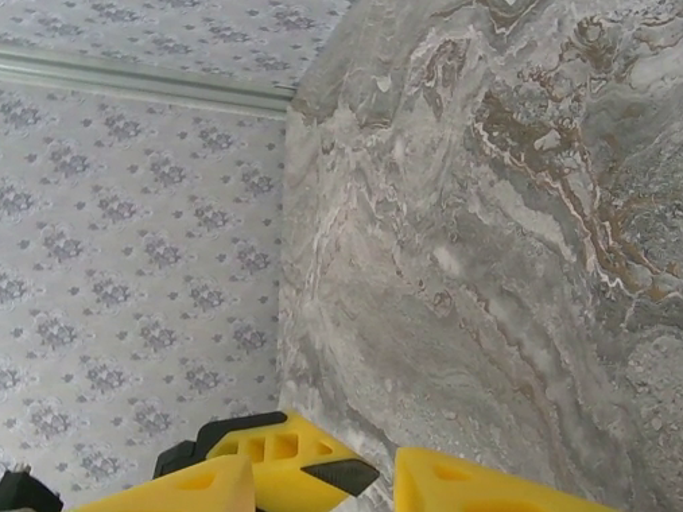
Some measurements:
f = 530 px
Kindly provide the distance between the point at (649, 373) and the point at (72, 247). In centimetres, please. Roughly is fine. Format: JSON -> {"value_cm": 69}
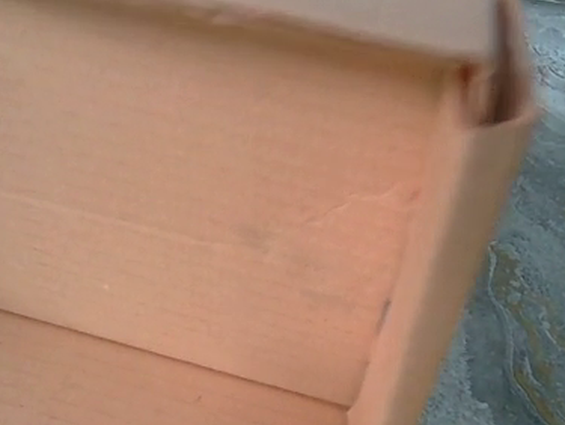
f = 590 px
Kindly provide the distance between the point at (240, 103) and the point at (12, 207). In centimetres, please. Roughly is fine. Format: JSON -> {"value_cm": 6}
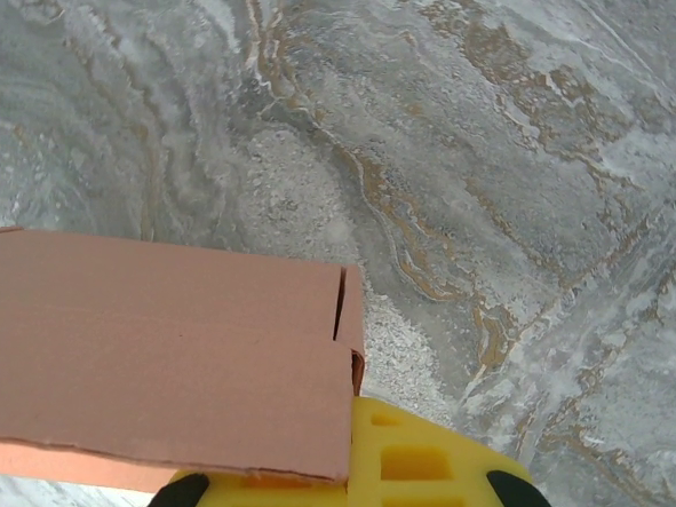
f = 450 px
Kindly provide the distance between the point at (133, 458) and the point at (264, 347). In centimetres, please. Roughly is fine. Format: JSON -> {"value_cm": 3}
